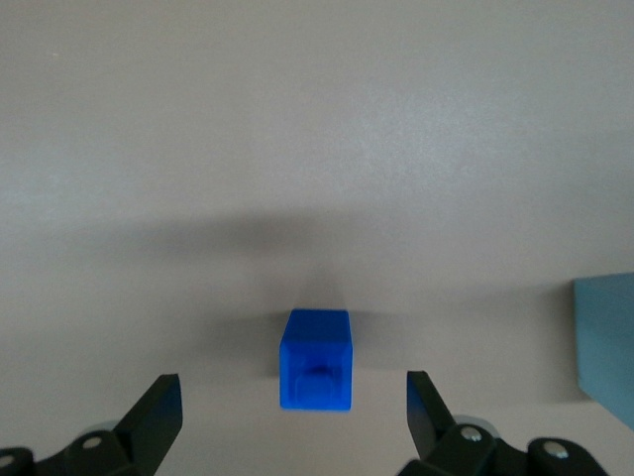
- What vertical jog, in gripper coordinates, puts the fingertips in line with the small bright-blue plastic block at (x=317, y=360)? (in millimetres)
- Down by 32mm
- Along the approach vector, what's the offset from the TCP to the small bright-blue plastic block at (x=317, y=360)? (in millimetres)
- 77mm
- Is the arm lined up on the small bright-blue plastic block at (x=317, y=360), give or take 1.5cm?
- No
